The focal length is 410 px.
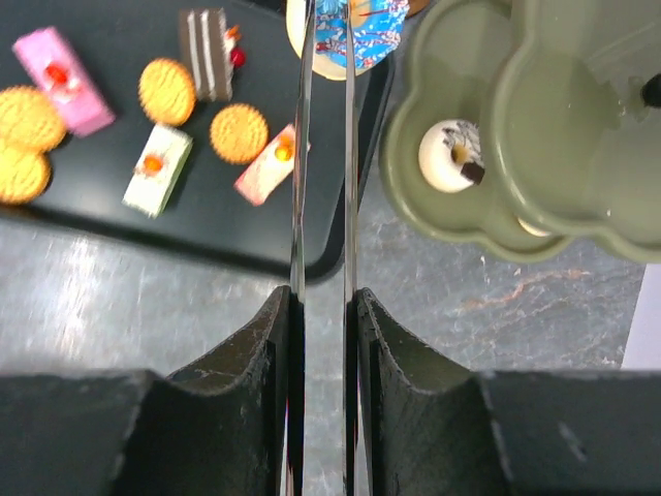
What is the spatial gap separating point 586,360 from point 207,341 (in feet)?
1.449

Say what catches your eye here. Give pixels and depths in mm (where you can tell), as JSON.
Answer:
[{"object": "white pastry", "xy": [451, 155], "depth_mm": 374}, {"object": "green tiered stand", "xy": [558, 135], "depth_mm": 279}, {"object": "blue-iced pastry", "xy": [364, 31]}]

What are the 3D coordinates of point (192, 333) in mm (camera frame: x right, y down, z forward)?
(-122, 75, 363)

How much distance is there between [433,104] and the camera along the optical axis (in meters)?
0.393

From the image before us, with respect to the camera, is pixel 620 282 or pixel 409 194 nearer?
pixel 409 194

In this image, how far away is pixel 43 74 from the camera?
280mm

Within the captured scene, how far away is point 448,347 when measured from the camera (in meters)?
0.433

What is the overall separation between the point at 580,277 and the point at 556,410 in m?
0.519

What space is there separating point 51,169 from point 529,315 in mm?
490

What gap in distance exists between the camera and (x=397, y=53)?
385mm

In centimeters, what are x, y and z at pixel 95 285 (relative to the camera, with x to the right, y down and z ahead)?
(-19.6, 3.0, 33.8)

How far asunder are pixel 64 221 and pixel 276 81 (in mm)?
211

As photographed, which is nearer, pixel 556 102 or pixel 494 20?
pixel 556 102

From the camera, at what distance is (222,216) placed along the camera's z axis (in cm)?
35.8

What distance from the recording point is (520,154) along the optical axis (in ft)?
0.889

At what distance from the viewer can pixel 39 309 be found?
0.329 m

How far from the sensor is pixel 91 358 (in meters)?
0.343

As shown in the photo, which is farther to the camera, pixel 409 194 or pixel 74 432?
pixel 409 194
